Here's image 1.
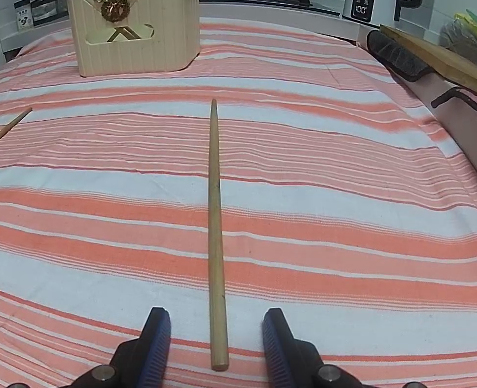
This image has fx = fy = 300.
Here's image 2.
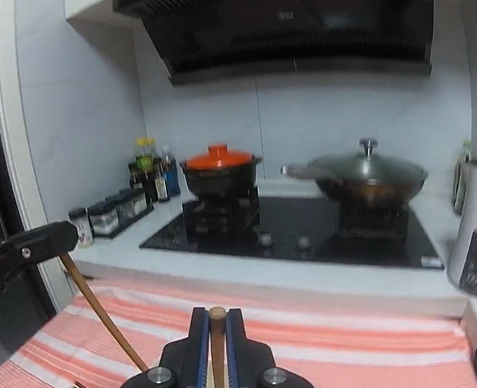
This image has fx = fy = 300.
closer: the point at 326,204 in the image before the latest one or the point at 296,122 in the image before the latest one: the point at 326,204 in the image before the latest one
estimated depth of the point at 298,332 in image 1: 11.6 centimetres
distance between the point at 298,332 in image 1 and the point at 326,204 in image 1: 8.5 centimetres
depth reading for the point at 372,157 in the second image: 71.9 centimetres
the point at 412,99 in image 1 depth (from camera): 33.2 centimetres
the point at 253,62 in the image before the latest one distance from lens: 38.3 centimetres
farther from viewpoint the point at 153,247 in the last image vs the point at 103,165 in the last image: the point at 103,165 in the last image
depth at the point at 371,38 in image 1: 48.6 centimetres
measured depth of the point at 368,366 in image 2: 38.4 centimetres
